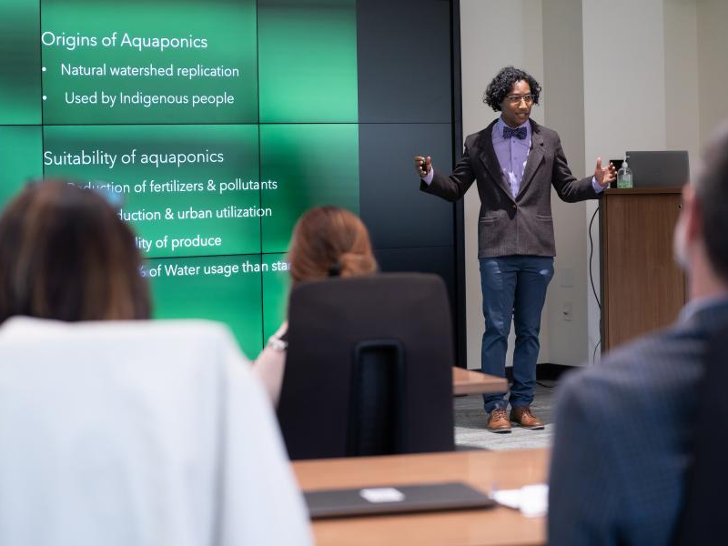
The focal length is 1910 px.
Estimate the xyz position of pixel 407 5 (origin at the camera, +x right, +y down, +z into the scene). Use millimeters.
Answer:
(262, -1618, 11582)

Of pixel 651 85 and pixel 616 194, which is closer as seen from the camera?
pixel 616 194

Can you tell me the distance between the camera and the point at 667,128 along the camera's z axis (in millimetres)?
13564

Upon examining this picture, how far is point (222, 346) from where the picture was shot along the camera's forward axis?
6.46ft

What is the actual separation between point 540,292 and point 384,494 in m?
7.78

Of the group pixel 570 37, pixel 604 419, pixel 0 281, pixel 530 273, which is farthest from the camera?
pixel 570 37

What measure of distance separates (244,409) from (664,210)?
897 centimetres

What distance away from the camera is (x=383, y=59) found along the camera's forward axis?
11524 mm

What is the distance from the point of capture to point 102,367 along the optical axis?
75.7 inches

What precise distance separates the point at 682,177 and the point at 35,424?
9.44 m

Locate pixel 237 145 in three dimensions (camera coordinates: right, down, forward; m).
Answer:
(-0.73, -0.73, 10.96)

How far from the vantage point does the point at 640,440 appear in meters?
1.86

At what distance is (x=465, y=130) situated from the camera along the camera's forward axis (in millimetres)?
12759

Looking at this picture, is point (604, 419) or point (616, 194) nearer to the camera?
point (604, 419)

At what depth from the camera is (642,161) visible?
434 inches

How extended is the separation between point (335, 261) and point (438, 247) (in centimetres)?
688

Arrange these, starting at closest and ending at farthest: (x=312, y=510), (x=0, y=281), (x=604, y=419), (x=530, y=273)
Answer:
(x=604, y=419), (x=0, y=281), (x=312, y=510), (x=530, y=273)

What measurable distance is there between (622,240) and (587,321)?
207 centimetres

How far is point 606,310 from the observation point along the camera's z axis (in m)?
10.8

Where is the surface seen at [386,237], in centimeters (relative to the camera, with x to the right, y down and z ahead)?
(13, -22, 1157)

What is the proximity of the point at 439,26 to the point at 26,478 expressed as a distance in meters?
9.94

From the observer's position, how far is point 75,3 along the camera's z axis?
10.4 meters

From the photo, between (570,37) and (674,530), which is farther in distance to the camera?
(570,37)
